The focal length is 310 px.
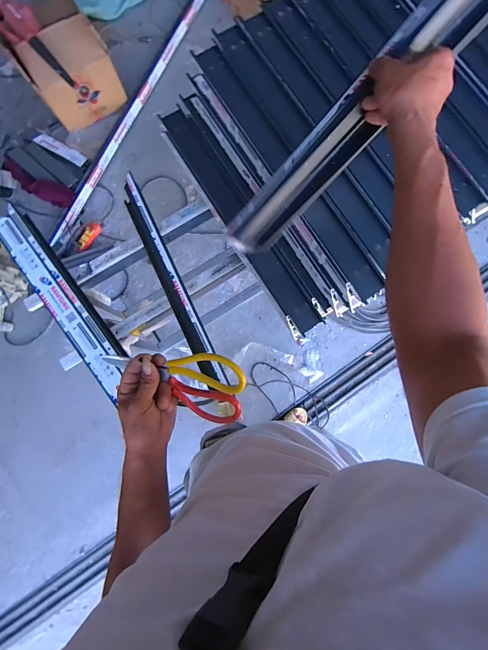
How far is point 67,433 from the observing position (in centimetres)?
145.8

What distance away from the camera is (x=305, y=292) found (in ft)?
2.109

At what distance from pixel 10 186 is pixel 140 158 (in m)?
0.701

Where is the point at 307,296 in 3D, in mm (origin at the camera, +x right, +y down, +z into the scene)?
(132, -61, 644)

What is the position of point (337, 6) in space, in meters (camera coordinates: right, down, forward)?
(0.186, -0.636, 0.614)

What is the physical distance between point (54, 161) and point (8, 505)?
1.667 metres

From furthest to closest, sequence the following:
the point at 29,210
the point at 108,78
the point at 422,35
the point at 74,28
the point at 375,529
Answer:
the point at 29,210
the point at 108,78
the point at 74,28
the point at 422,35
the point at 375,529

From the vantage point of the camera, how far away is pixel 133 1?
1.765 m

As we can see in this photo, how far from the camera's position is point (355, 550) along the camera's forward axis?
0.189 metres

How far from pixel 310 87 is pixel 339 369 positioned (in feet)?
3.634

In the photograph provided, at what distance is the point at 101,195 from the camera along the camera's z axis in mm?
1576

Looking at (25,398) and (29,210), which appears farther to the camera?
(29,210)

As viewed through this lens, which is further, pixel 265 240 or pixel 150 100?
pixel 150 100

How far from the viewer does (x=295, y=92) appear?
23.27 inches

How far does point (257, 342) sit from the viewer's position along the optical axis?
1.437 m

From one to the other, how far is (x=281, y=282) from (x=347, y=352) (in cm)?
89.4

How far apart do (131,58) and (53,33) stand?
22.64 inches

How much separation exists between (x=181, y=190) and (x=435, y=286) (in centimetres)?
162.6

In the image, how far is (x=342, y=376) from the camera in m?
1.423

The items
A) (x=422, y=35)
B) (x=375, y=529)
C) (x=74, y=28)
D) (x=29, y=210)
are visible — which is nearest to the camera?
(x=375, y=529)

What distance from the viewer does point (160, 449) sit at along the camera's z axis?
42.2 cm

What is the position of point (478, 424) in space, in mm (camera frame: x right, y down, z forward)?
(172, 73, 225)

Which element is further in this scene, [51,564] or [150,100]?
[150,100]
